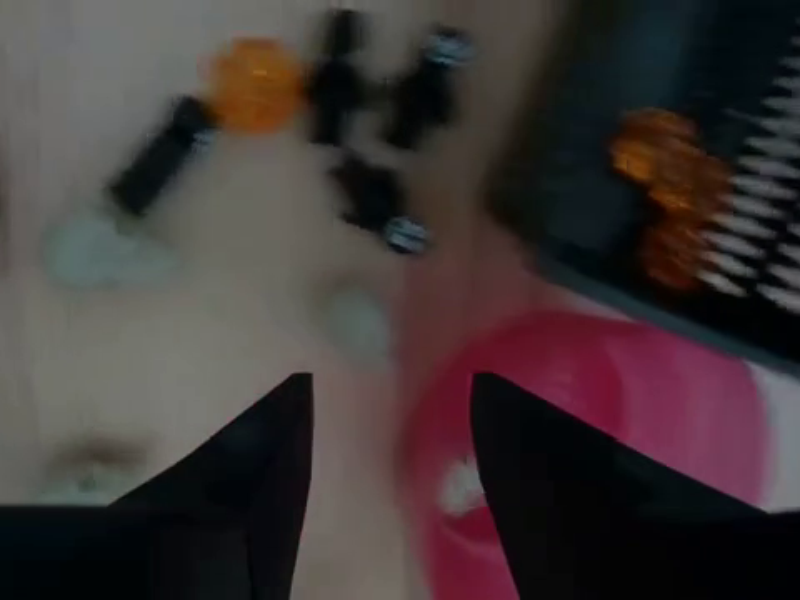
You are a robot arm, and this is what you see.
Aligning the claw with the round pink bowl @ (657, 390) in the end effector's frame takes 10.4 centimeters right and 4.2 centimeters down.
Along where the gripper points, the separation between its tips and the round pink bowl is 7.5 centimeters.
